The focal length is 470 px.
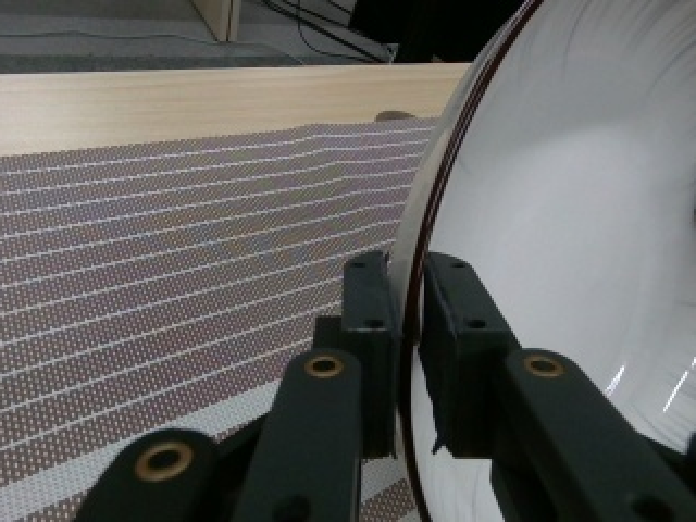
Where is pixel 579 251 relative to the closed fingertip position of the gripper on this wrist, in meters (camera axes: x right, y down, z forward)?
(0.072, -0.011, 0.059)

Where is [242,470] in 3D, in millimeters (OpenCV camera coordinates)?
(-14, 29, 65)

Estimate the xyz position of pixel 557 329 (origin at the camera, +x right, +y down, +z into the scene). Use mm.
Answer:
(80, 26, 176)

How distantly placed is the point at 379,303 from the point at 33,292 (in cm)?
16.7

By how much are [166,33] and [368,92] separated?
1.439 meters

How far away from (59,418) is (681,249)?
0.785ft

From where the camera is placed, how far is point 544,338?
17.4 centimetres

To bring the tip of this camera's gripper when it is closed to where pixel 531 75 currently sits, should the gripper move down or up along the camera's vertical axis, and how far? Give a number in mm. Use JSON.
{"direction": "up", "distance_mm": 56}

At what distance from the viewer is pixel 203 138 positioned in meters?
0.277

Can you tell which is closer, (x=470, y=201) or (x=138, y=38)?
(x=470, y=201)

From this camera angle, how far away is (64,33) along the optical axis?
137.4 centimetres

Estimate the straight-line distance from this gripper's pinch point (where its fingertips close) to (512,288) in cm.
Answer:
6.5

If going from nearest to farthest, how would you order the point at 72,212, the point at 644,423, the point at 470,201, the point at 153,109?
the point at 470,201
the point at 644,423
the point at 72,212
the point at 153,109

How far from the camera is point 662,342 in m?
0.190

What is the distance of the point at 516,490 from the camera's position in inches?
2.68

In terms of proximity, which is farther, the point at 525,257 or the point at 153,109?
the point at 153,109

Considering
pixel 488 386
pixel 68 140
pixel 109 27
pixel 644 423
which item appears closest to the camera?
pixel 488 386

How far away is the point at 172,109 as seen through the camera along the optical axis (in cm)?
28.6

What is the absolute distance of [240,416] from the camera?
0.182m

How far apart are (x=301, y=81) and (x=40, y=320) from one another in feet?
0.780

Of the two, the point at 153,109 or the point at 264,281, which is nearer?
the point at 264,281

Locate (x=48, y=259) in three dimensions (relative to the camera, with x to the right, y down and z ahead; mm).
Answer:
(-125, 0, 201)

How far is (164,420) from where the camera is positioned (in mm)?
174

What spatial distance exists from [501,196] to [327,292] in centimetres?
11.2

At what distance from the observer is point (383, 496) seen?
0.583 ft

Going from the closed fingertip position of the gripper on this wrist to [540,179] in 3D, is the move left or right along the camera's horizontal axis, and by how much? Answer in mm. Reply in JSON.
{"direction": "right", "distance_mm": 48}

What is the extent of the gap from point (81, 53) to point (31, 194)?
54.69 inches
